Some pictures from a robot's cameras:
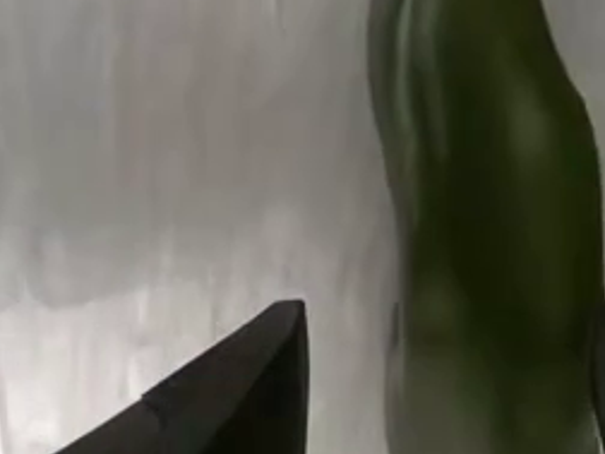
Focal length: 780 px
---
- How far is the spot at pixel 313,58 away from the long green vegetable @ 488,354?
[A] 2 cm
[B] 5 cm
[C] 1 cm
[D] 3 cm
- [B] 5 cm
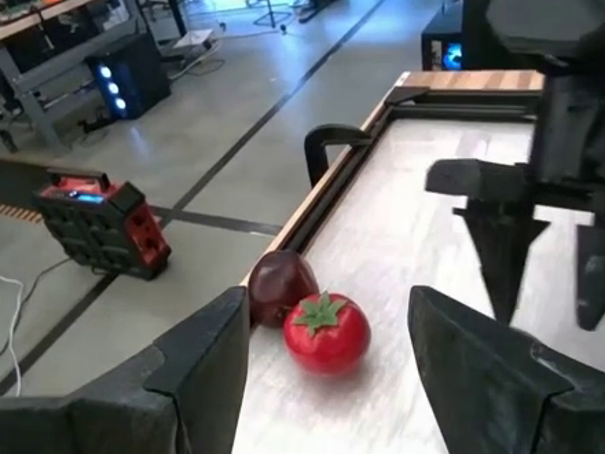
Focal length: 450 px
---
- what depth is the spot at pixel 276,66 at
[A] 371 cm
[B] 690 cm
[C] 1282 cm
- [A] 371 cm
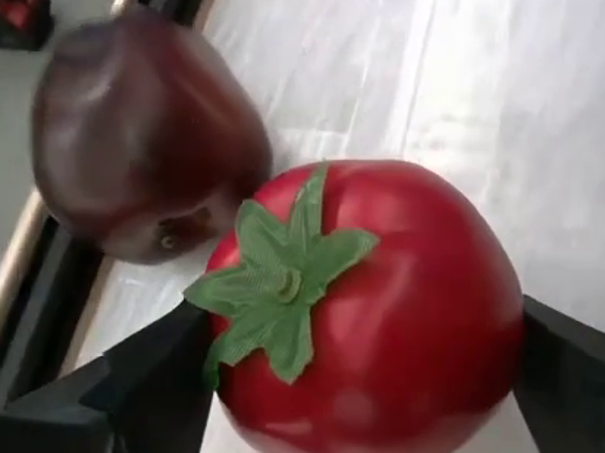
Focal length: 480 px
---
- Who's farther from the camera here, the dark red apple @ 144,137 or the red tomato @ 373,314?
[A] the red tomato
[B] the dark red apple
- [B] the dark red apple
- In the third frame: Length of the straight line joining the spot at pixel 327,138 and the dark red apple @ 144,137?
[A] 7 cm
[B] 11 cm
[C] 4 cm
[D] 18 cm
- [A] 7 cm
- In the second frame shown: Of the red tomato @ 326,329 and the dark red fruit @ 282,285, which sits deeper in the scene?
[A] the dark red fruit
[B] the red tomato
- [A] the dark red fruit
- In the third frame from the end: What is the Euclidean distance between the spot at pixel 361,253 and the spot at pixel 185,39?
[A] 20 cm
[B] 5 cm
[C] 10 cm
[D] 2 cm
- [B] 5 cm
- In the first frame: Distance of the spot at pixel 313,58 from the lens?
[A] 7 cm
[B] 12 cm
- [B] 12 cm
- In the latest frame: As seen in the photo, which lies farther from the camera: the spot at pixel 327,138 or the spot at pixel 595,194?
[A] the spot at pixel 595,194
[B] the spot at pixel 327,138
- [B] the spot at pixel 327,138
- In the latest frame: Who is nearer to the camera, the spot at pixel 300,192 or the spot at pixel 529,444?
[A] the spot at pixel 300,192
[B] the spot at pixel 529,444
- [A] the spot at pixel 300,192
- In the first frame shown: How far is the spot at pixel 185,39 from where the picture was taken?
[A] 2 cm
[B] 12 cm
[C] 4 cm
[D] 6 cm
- [B] 12 cm
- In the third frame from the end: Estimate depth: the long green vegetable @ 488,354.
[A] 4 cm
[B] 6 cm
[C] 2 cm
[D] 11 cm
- [D] 11 cm
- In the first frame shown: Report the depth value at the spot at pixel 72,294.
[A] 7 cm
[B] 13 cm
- [B] 13 cm
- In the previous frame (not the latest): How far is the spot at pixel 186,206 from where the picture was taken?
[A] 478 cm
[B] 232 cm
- [B] 232 cm
